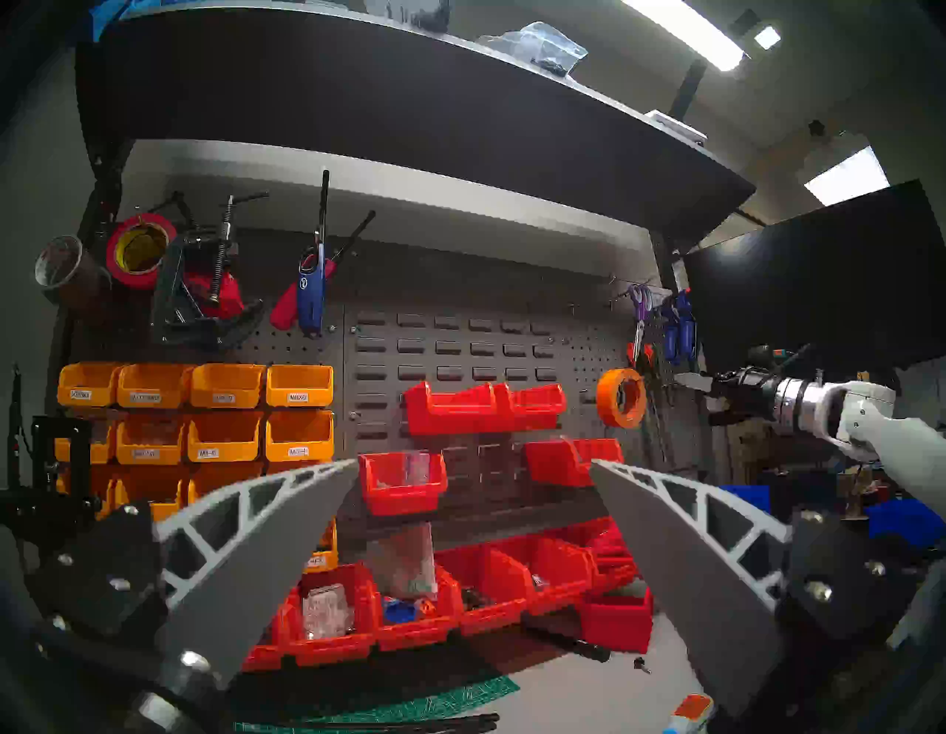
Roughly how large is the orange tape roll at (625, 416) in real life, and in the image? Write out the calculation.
True size: about 11.2 cm
Opposite edges: (618, 369), (623, 427)
Size in pixels = sqrt((623 - 618)^2 + (427 - 369)^2) = 58 px
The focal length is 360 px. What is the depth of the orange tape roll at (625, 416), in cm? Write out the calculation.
Depth = focal length * true size / size in pixels = 360 * 11.2 / 58 = 69.5 cm
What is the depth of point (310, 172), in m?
0.780
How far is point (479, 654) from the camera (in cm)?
50.9
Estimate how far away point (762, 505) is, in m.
0.690
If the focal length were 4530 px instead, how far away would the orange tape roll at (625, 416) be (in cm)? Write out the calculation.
Depth = focal length * true size / size in pixels = 4530 * 11.2 / 58 = 874.8 cm
